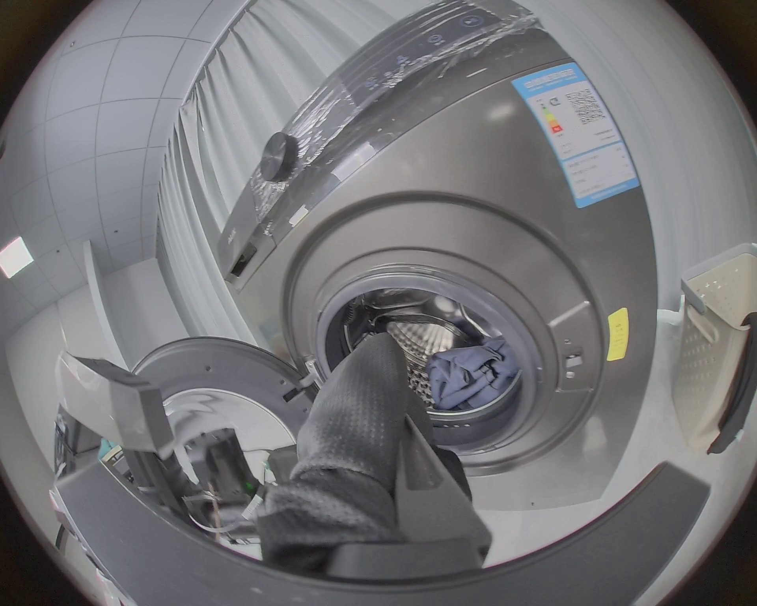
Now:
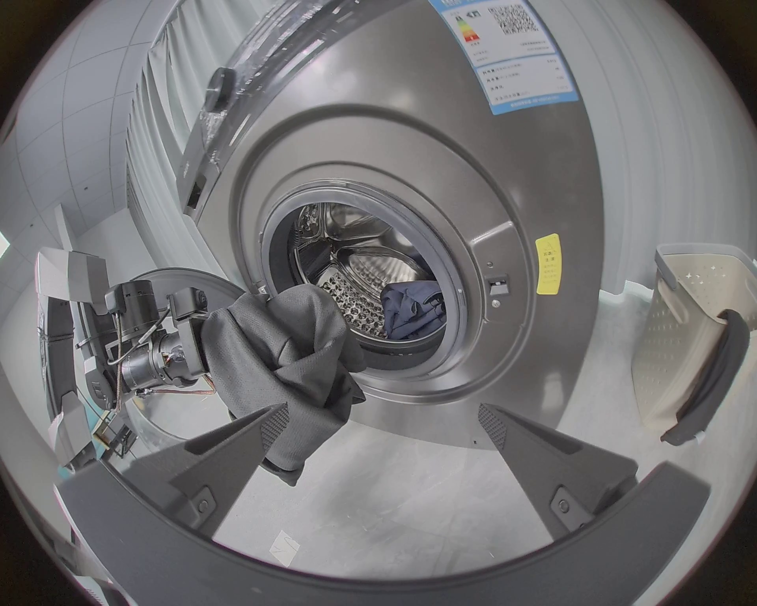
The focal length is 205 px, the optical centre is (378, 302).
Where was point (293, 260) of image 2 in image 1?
[342, 334]
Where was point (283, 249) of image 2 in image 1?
[337, 325]
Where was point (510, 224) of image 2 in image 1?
[587, 303]
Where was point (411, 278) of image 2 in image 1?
[453, 343]
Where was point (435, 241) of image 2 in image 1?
[518, 324]
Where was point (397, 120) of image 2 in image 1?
[484, 210]
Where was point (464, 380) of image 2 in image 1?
[529, 447]
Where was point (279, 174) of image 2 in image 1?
[345, 254]
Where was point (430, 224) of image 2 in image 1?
[512, 308]
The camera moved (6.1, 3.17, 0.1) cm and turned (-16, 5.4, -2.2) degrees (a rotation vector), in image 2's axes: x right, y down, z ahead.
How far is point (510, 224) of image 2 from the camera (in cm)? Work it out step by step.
Same point in image 1: (587, 303)
Lens distortion: too large to triangulate
Estimated depth ≈ 14.0 cm
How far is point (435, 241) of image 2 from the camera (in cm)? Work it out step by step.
Same point in image 1: (518, 324)
Lens distortion: too large to triangulate
Estimated depth ≈ 17.7 cm
